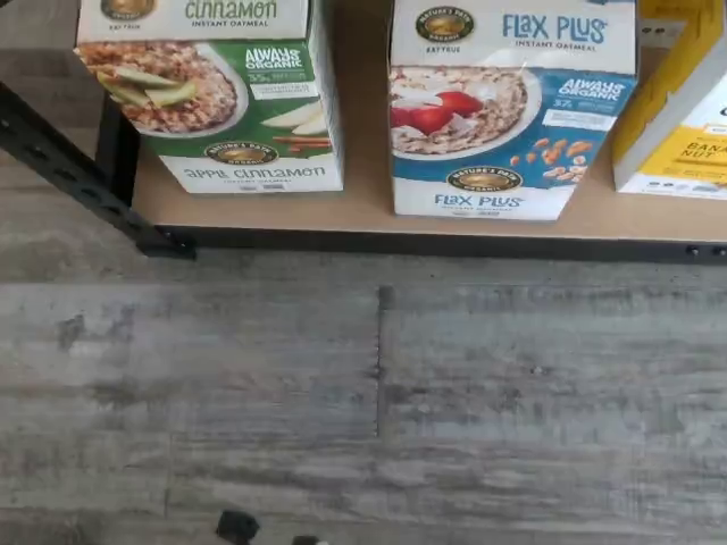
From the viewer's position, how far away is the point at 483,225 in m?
0.54

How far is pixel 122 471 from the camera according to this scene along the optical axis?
0.59 m

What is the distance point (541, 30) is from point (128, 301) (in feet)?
1.44

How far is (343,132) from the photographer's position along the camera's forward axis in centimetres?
54.3

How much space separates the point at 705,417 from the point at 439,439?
0.22 metres

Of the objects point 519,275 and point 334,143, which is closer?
point 334,143

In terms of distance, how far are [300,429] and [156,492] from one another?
13.4 centimetres

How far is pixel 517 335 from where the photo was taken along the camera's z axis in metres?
0.59

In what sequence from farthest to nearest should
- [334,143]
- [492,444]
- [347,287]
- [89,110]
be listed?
1. [89,110]
2. [347,287]
3. [492,444]
4. [334,143]

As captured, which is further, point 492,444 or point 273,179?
point 492,444

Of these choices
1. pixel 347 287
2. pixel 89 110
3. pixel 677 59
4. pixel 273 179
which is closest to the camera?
pixel 677 59

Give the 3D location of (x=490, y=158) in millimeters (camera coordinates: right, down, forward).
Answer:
(74, -80, 431)

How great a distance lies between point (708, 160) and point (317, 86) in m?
0.27

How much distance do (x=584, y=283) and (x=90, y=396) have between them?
44.7 centimetres

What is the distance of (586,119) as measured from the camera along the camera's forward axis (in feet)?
1.25

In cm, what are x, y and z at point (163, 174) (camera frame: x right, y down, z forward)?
(-17.2, -9.0, 56.1)

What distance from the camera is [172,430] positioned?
1.966 feet

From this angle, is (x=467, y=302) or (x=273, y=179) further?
(x=467, y=302)

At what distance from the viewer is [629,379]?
582 mm

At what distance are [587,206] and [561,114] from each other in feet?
0.58

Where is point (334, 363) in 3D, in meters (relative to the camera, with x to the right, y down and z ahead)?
(-0.034, 0.069, 0.600)

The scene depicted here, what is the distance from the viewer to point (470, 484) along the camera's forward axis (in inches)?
22.51

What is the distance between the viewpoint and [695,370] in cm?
58.1
